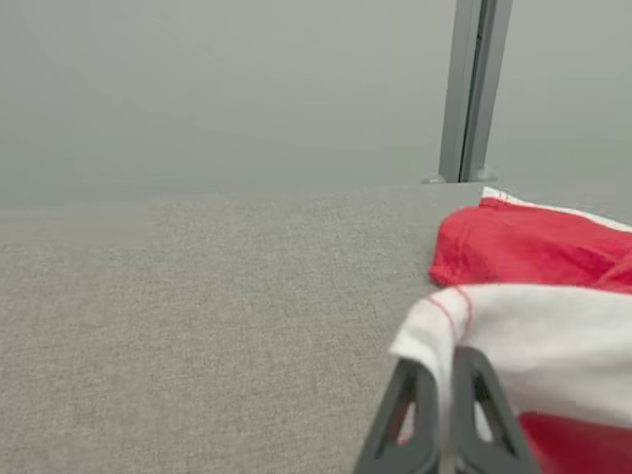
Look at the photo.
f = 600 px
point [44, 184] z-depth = 734 millimetres.
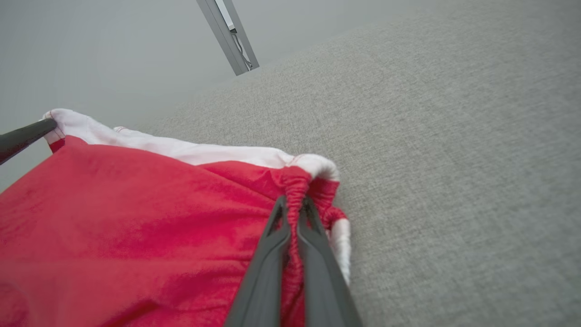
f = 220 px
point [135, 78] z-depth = 568 millimetres.
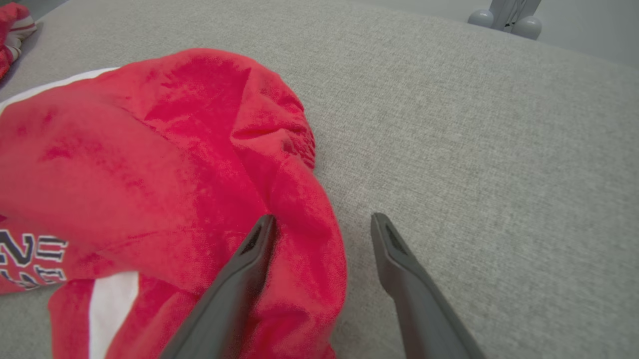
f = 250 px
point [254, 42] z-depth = 203 millimetres.
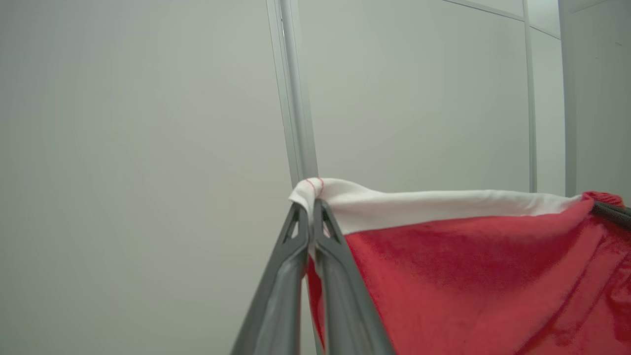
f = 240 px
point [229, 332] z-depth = 506 millimetres.
